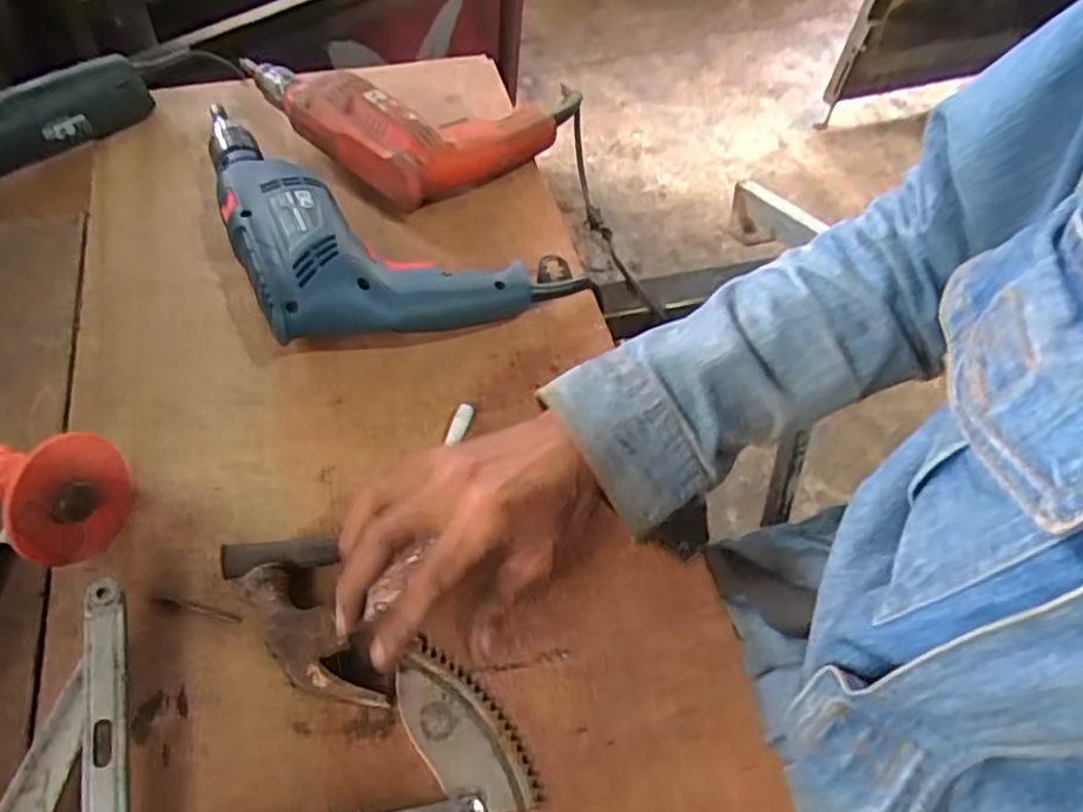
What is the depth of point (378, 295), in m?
0.55
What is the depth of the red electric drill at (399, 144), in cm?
66.5
